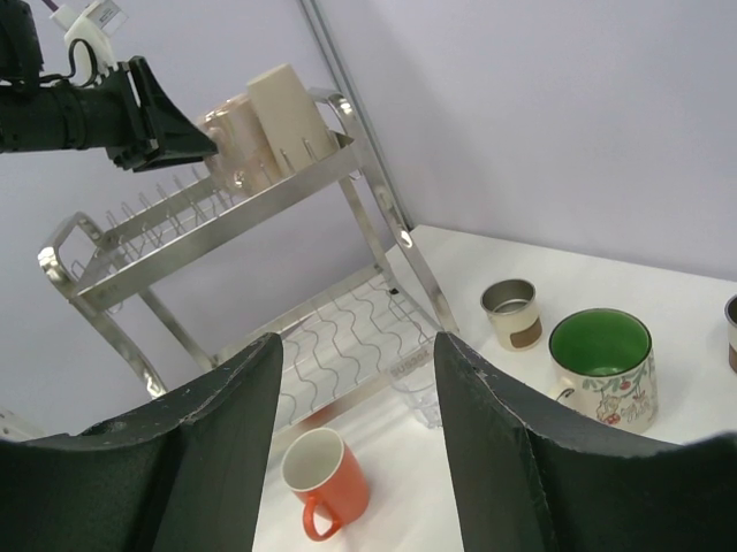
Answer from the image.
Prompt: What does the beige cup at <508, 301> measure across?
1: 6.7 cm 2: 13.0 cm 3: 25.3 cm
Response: 1: 6.7 cm

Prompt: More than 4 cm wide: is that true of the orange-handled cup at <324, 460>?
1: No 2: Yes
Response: 2: Yes

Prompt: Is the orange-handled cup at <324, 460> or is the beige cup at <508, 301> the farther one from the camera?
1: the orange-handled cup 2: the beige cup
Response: 2: the beige cup

